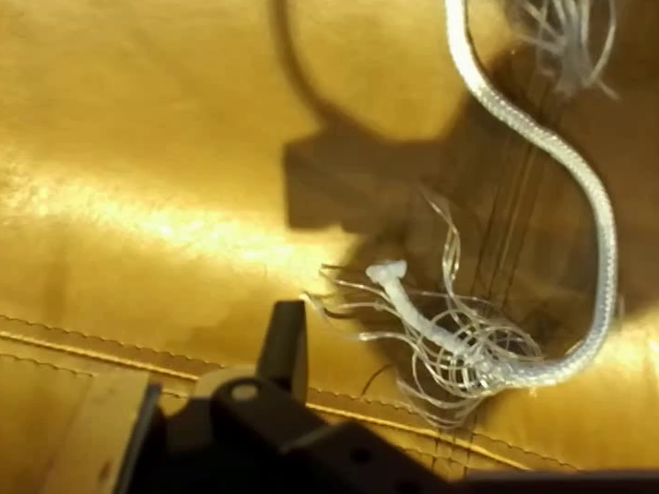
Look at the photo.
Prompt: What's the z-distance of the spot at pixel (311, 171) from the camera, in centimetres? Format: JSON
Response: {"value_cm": 22.0}

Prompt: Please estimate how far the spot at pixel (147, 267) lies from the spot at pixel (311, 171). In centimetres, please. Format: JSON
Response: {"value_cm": 6.9}

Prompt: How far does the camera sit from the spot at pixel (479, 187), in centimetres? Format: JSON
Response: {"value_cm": 20.8}

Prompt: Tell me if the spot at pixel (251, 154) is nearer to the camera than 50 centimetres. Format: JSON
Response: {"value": true}

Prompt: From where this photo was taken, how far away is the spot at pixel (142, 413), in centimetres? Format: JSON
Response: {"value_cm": 10.9}

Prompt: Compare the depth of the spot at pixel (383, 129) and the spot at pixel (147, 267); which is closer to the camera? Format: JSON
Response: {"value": "spot at pixel (383, 129)"}

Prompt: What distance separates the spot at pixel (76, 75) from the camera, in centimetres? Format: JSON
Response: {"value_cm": 22.5}

